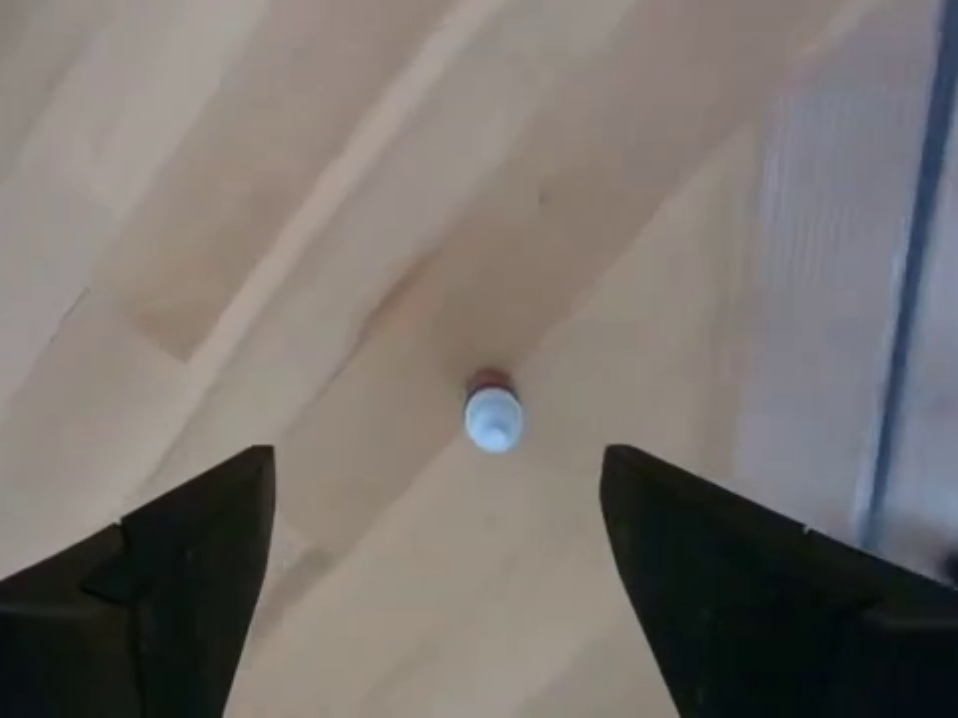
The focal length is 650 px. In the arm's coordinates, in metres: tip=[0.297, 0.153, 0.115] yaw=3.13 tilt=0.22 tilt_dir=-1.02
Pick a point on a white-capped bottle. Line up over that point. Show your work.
White-capped bottle: at (491, 417)
Spot straight below the gripper: (456, 360)
Gap right in the image ≈ 0.012 m
Gap up in the image ≈ -0.014 m
Image right, in the arm's axes = (cos(yaw), sin(yaw)) = (cos(3.13), sin(3.13)) = (-1.000, 0.012)
Image up, in the arm's axes = (-sin(yaw), cos(yaw)) = (-0.012, -1.000)
Move = gap right × image right + gap up × image up = 0.012 × (-1.000, 0.012) + (-0.014) × (-0.012, -1.000) = (-0.012, 0.014) m
Target = tip + move = (0.297, 0.153) + (-0.012, 0.014) = (0.285, 0.167) m
Length of the move = √((-0.012)² + 0.014²) = 0.018 m
Lined up before moving (within 0.02 m)? 0.018 < 0.02, so yes
